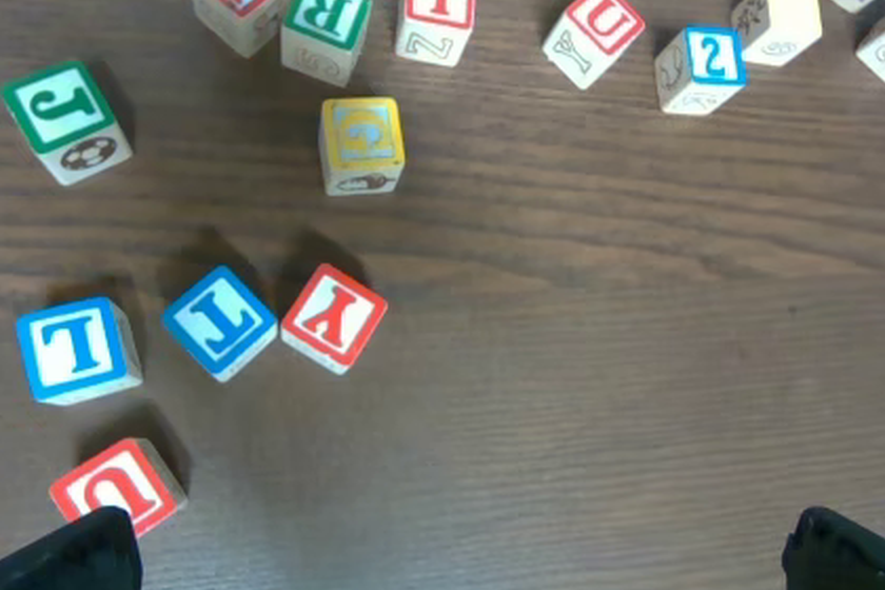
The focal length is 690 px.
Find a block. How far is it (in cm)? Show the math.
Position in the image: (60, 108)
Edge pixels: (27, 142), (104, 102)
Size in the image = sqrt((104 - 27)^2 + (142 - 102)^2) = 87 px
Physical size ≈ 3.0 cm
Distance from the camera = focal length * physical size / size in the image = 690 * 3.0 / 87 = 23.8 cm
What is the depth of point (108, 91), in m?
0.28
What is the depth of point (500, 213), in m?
0.31
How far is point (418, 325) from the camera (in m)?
0.29
